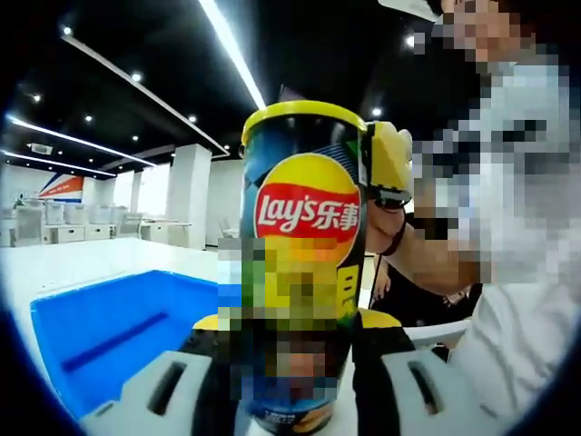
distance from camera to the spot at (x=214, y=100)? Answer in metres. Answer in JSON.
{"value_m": 2.508}
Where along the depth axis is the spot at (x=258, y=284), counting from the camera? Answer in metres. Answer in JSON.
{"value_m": 0.072}
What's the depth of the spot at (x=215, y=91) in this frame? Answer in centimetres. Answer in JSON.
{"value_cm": 228.3}
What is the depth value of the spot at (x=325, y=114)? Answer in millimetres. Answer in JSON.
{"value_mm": 71}
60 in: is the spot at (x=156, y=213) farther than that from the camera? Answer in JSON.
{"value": true}
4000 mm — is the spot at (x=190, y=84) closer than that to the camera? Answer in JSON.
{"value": true}
